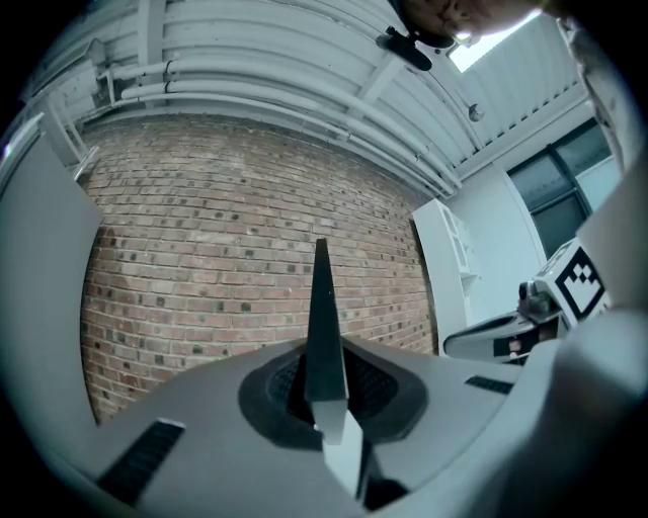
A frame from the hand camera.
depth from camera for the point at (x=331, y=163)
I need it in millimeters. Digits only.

1108

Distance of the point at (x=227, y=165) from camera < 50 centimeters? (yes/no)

no

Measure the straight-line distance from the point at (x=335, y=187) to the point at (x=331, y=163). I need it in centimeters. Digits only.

27.8

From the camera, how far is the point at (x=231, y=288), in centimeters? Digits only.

57.1

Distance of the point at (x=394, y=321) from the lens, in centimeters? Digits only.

89.1

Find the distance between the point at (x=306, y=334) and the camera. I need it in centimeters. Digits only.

64.4

